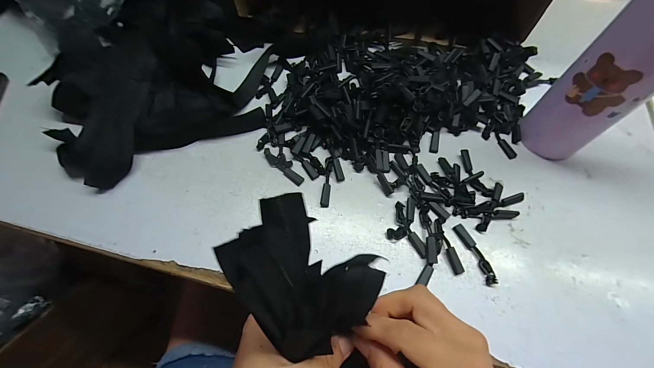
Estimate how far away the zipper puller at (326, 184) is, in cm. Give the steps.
Opposite edges: (330, 156), (324, 207)
True size ≈ 5.4 cm
Size in the image = √((330 - 324)² + (207 - 156)²) = 51 px
Focal length ≈ 280 px
Depth = focal length × true size / size in the image = 280 × 5.4 / 51 = 29.6 cm
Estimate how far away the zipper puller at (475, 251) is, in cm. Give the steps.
Opposite edges: (457, 224), (494, 284)
True size ≈ 6.6 cm
Size in the image = √((494 - 457)² + (284 - 224)²) = 70 px
Depth = focal length × true size / size in the image = 280 × 6.6 / 70 = 26.4 cm
